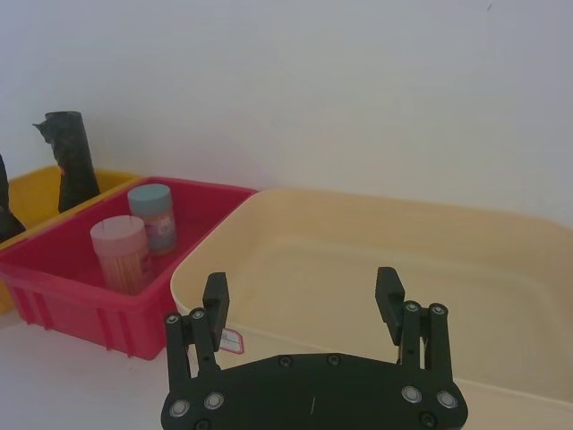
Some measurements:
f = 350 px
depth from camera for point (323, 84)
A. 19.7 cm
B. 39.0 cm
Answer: B
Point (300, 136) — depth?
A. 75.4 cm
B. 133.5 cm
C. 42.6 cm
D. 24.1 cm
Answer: C
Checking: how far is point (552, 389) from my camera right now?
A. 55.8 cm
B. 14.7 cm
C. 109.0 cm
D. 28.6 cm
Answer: D
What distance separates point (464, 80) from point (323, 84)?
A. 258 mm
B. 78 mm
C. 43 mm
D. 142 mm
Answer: D
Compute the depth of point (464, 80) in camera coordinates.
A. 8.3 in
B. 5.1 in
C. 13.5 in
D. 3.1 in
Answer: C
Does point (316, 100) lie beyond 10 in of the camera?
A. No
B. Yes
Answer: B
